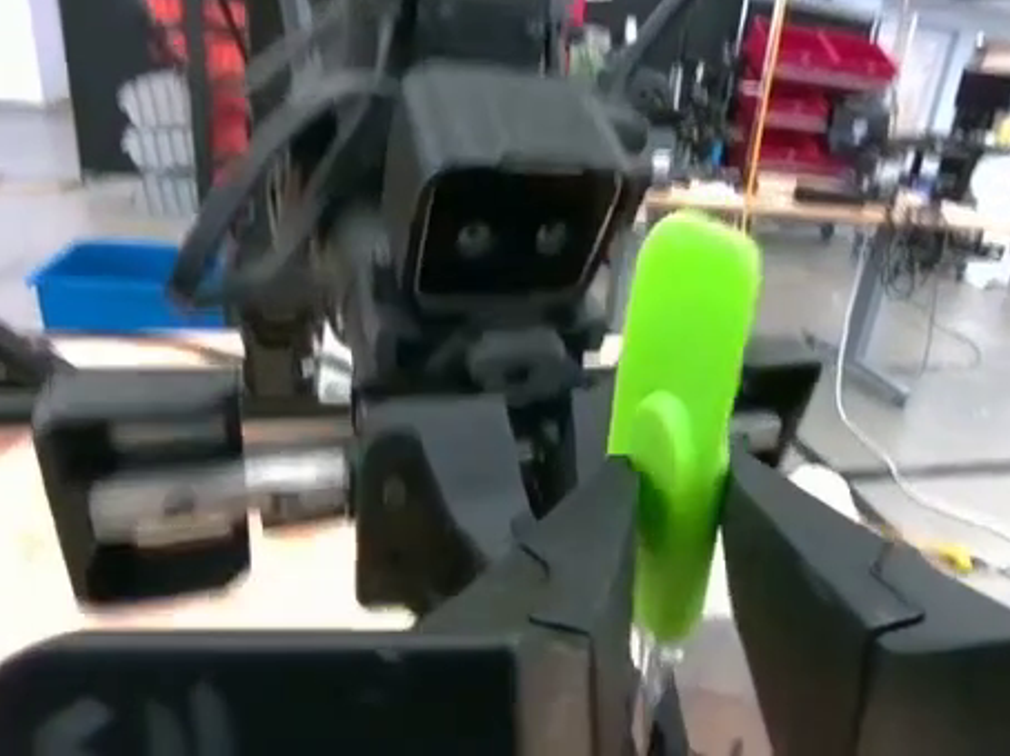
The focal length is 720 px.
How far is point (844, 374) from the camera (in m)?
3.018
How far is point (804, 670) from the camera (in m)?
0.073
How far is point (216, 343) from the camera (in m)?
0.695
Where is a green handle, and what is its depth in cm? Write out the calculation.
Location: (681, 379)
Endpoints: (608, 436), (729, 457)
Span in pixels = sqrt((729 - 608)**2 + (457 - 436)**2) = 123 px
Real span ~ 1.8 cm
Distance from the camera = focal length * real span / span in pixels = 720 * 1.8 / 123 = 10.5 cm
